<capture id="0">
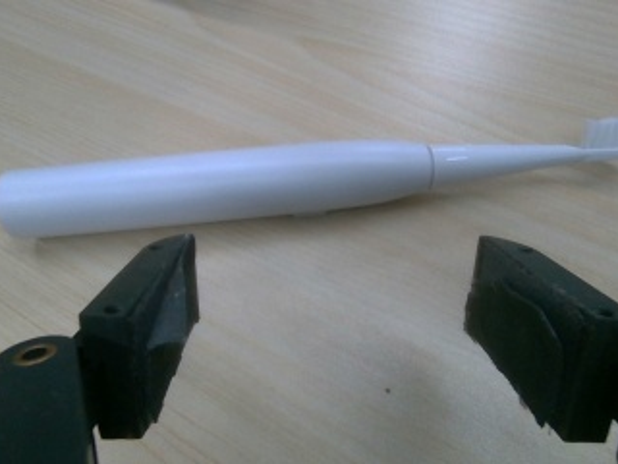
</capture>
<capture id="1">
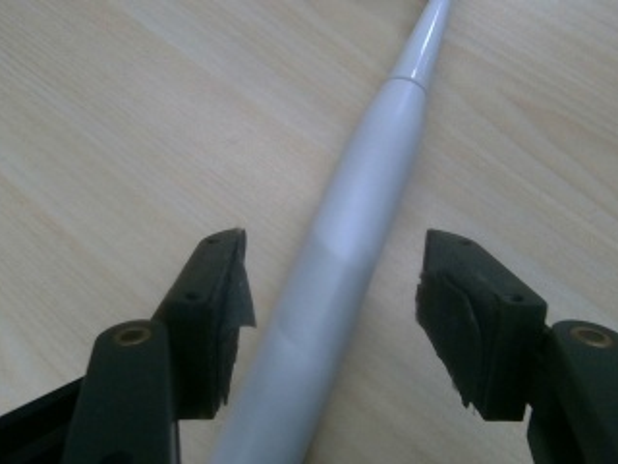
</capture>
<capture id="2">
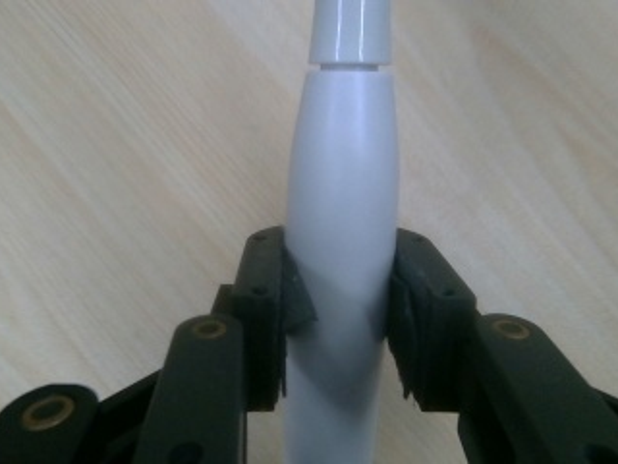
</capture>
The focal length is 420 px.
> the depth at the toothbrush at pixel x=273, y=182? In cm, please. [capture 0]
14.5 centimeters
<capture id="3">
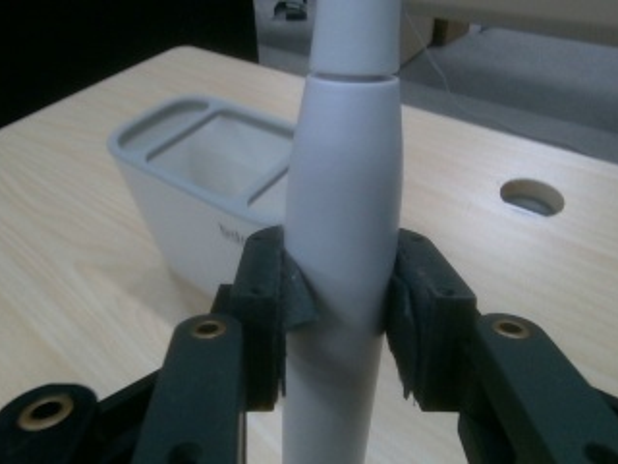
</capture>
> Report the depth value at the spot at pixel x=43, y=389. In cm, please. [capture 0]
5.4 centimeters
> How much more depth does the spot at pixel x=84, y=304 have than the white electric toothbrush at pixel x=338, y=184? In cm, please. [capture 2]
6.8 centimeters
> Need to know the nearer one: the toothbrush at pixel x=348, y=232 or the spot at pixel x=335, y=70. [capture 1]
the toothbrush at pixel x=348, y=232
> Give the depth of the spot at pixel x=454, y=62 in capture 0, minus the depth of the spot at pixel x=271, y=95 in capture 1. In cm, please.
3.4 centimeters
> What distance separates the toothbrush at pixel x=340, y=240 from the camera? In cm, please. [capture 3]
8.3 centimeters
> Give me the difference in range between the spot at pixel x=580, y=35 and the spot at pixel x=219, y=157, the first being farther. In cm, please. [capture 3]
93.4 centimeters
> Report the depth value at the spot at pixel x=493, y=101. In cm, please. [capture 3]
161.2 centimeters
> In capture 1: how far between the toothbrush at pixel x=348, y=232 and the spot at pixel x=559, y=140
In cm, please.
9.6 centimeters
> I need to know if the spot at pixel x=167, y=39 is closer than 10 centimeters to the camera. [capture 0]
no
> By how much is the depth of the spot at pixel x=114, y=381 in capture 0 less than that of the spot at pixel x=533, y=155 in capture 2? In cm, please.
8.5 centimeters
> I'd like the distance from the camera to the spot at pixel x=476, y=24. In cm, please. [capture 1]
17.8 centimeters
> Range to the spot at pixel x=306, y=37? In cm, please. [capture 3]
211.7 centimeters
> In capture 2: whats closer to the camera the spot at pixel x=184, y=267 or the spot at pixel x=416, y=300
the spot at pixel x=416, y=300
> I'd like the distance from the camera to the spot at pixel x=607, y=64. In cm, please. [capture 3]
176.9 centimeters
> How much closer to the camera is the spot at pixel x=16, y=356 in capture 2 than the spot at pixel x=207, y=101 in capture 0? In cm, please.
4.1 centimeters
